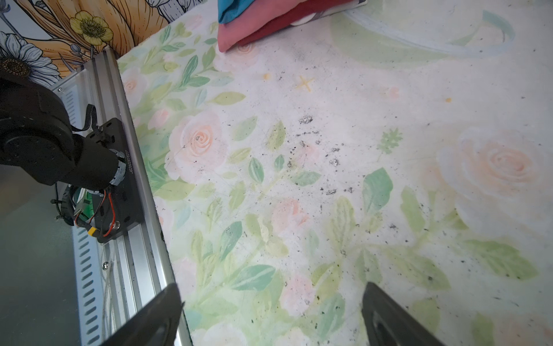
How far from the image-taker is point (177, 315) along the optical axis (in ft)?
0.29

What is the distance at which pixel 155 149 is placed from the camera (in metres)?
0.31

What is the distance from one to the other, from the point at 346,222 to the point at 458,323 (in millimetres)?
121

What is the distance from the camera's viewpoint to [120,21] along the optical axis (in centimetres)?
41.4

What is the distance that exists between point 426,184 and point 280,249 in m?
0.17

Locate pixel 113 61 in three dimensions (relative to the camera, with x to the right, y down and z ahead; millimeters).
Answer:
(-341, -245, 417)

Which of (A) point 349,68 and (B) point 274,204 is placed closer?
(B) point 274,204

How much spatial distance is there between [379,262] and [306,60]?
27.8 centimetres

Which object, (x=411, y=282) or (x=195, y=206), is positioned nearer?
(x=411, y=282)

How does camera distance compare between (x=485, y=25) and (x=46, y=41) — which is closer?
(x=485, y=25)

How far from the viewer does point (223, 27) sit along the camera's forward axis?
12.55 inches

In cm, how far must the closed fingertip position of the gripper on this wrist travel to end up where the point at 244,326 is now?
15.1

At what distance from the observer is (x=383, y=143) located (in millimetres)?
234

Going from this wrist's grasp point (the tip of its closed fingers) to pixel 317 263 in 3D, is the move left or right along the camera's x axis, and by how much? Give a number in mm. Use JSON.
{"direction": "right", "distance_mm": 52}

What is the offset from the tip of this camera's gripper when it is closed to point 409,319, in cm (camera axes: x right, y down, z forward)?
(4.9, -0.6, -2.7)

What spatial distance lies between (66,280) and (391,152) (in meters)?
0.47

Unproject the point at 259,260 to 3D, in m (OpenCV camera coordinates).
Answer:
(-0.014, 0.085, 0.226)

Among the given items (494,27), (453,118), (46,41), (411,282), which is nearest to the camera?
(411,282)

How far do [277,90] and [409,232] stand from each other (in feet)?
0.79

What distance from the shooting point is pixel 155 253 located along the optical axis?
0.848 feet

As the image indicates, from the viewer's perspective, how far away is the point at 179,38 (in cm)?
38.7

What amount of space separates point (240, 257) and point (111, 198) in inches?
8.53

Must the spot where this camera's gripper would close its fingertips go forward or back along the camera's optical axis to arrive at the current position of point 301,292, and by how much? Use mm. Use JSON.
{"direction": "forward", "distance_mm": 112}

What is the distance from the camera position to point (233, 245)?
23.8cm

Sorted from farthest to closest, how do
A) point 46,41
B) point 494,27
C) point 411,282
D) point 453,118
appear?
point 46,41 → point 494,27 → point 453,118 → point 411,282

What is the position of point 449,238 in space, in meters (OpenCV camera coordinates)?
(0.177, 0.052, 0.192)

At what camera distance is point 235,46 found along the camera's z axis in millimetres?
343
